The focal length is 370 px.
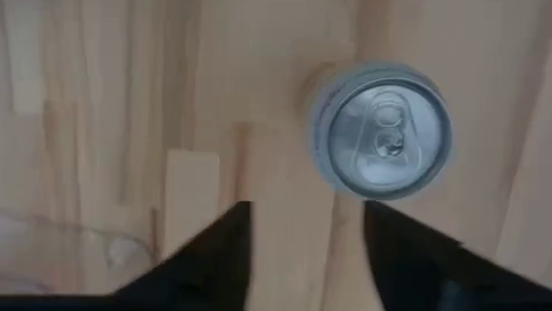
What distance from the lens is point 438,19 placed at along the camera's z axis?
25.6 centimetres

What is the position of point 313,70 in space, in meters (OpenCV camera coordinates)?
(0.027, -0.061, 0.266)

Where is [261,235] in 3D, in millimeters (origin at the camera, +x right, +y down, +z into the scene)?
(-12, 66, 299)

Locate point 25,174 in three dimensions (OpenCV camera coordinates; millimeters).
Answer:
(-202, 15, 289)

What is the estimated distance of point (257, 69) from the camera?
26.6 cm

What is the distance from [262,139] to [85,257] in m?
0.183

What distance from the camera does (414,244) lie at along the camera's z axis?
76 mm

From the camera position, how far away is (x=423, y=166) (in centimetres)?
15.7

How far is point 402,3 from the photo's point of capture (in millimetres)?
254

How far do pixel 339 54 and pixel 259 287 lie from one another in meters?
0.200

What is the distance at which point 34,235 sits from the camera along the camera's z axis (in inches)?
11.86

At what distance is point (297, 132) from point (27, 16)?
8.40 inches

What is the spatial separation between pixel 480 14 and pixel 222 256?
0.267m

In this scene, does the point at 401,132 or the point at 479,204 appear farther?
the point at 479,204

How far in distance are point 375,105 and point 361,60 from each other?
0.124 m

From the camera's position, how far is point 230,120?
0.905 ft

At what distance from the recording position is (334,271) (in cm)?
30.7

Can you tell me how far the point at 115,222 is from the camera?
29.8cm

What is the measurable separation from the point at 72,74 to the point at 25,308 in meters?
0.277

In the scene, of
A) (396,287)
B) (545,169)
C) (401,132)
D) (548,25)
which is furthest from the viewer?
(545,169)

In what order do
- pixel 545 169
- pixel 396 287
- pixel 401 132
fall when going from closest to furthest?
pixel 396 287, pixel 401 132, pixel 545 169

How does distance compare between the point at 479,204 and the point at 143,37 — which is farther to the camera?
the point at 479,204
